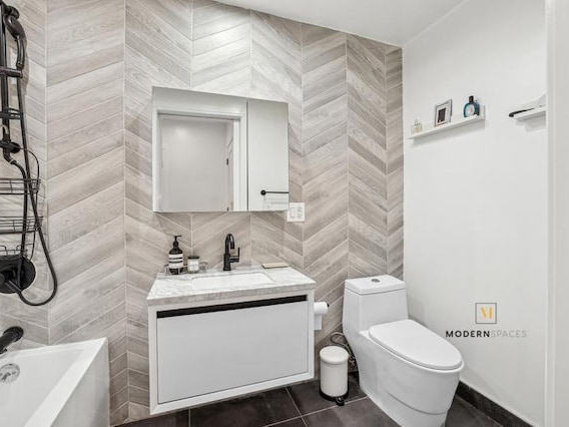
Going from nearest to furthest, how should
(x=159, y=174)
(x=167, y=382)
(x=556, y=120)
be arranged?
1. (x=556, y=120)
2. (x=167, y=382)
3. (x=159, y=174)

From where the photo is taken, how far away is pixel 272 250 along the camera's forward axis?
81.5 inches

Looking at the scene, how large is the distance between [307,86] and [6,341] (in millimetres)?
2258

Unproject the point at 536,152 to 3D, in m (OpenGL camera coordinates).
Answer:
(1.31, 0.31, -1.49)

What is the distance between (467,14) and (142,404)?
3.15 m

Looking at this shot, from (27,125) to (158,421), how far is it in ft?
5.94

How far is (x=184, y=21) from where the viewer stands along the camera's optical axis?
6.04ft

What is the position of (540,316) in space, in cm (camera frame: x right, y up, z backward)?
(133, -53, -149)

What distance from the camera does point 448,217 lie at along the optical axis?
2.01m

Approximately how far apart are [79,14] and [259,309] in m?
1.89

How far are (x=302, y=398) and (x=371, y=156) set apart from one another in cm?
181

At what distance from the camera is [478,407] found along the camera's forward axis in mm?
1800

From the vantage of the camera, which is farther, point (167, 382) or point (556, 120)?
point (167, 382)

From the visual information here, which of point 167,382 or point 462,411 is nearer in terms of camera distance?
point 167,382

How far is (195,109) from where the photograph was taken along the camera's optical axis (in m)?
1.81

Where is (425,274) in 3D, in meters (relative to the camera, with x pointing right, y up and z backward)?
(1.07, -0.46, -2.20)

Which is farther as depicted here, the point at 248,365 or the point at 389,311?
the point at 389,311

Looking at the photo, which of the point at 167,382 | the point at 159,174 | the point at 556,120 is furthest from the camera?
the point at 159,174

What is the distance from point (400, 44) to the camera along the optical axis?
7.78ft

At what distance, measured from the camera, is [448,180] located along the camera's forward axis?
200 cm

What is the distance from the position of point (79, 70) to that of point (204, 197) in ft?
3.15

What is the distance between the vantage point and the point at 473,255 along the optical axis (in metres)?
1.84

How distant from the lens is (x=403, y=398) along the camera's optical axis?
163 centimetres
